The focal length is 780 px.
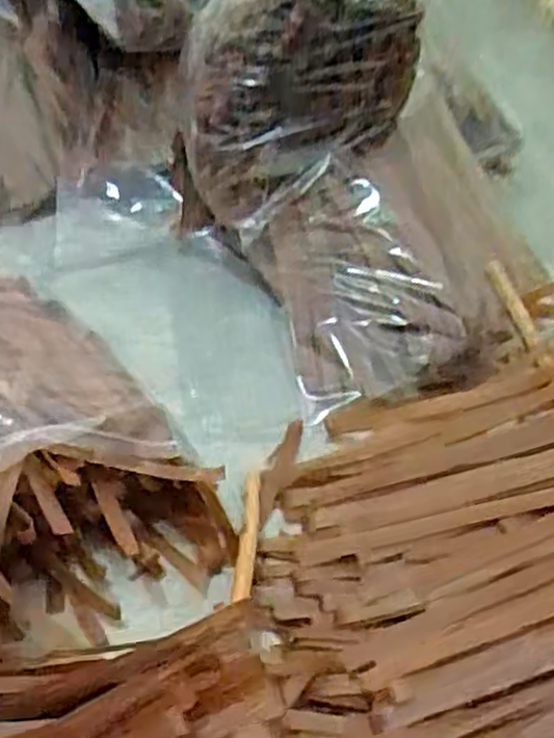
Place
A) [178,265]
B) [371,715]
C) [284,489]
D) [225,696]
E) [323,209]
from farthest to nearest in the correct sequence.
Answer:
[178,265]
[323,209]
[284,489]
[371,715]
[225,696]

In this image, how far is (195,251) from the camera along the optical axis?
114.3cm

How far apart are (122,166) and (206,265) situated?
19.1cm

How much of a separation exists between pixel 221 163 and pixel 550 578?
64.1 centimetres

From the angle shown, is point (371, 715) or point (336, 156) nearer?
point (371, 715)

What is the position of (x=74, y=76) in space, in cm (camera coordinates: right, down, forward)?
(-34.5, -48.3, 136.6)

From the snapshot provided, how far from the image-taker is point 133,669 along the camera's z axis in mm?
515

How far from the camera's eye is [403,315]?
0.964 meters

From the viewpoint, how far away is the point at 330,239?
1.009 metres

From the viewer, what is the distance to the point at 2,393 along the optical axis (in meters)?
0.709

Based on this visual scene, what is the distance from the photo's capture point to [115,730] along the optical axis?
1.556ft

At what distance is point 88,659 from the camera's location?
1.813 feet

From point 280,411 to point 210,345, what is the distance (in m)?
0.169

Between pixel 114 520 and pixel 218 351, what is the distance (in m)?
0.378

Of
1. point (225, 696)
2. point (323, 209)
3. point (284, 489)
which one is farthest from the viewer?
point (323, 209)

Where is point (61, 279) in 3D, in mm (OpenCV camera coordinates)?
(-298, -122, 1077)

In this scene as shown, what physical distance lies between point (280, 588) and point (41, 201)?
30.68 inches

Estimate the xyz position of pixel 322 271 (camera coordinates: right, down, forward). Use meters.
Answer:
(0.052, -0.115, 1.008)

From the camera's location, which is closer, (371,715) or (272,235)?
(371,715)

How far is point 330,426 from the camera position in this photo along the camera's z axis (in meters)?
0.896

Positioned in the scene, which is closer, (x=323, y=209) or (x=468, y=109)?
(x=323, y=209)

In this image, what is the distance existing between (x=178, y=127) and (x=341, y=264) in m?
0.403

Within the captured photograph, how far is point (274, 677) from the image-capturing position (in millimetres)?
637
